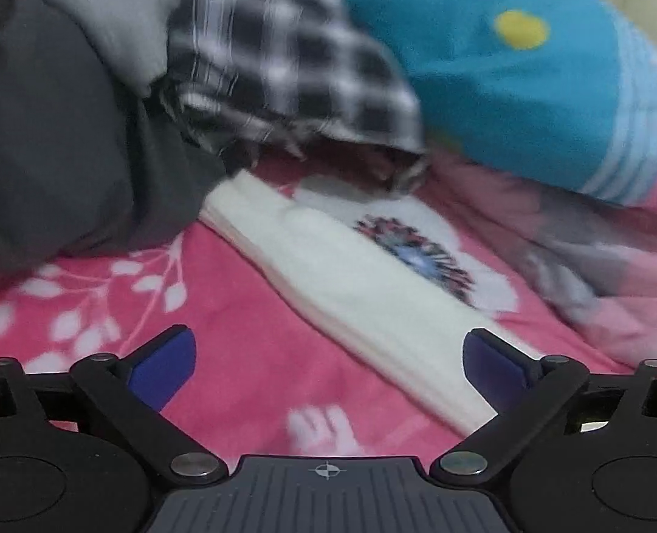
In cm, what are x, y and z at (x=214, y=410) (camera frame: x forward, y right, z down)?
(19.0, -5.0, 6.4)

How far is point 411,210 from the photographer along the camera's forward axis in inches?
18.89

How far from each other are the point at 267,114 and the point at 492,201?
0.308 meters

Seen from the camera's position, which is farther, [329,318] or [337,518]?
[329,318]

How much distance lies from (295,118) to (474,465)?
0.308 m

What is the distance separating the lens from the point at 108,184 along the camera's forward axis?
0.213 meters

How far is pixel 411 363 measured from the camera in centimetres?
28.1

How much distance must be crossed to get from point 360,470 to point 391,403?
0.666 ft

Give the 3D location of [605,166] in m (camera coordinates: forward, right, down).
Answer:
(0.414, 0.298, -0.101)

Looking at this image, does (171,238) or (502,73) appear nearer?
(171,238)

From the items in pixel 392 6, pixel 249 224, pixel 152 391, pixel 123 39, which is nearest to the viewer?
pixel 152 391

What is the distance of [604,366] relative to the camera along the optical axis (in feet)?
1.469

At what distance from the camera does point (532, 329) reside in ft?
1.401

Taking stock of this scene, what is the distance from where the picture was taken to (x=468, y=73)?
415 mm

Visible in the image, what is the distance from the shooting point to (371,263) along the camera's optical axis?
0.340 metres

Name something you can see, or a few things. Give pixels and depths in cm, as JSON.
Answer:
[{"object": "plaid shirt", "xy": [279, 57], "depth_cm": 32.0}, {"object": "blue pillow", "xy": [480, 57], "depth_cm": 41.4}]

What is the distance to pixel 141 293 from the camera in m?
0.220

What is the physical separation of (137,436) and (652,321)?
576mm
